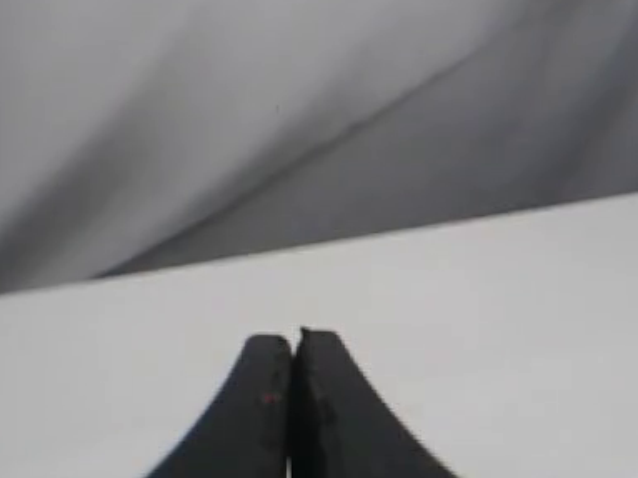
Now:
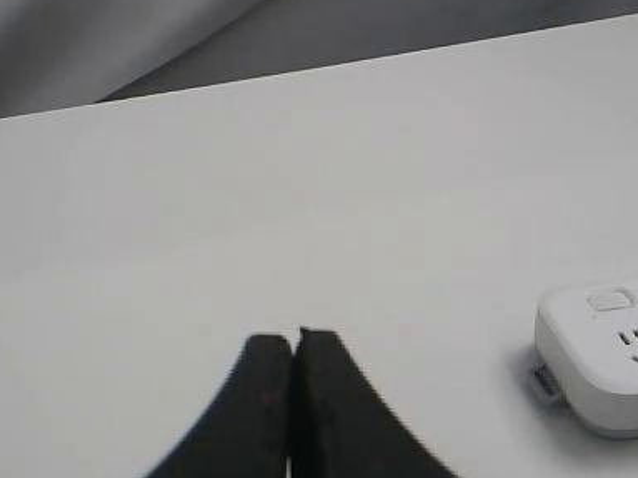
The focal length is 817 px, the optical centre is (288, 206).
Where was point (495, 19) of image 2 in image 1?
[494, 192]
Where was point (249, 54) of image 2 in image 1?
[261, 224]
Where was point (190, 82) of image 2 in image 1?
[205, 251]
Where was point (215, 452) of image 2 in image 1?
on the gripper
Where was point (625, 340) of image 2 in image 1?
out of view
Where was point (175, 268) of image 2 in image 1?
hidden
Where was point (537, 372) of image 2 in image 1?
out of view
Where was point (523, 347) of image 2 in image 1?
out of view
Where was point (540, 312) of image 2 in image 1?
out of view
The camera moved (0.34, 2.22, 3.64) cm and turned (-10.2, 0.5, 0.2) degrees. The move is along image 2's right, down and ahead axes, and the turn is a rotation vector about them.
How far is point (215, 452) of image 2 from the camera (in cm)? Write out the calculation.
Same point in image 1: it moves with the camera, so can't triangulate
Depth by eye ≈ 8.3 cm
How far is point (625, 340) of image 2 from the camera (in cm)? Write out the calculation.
Same point in image 1: out of view, so can't triangulate
Depth by eye ≈ 34.0 cm
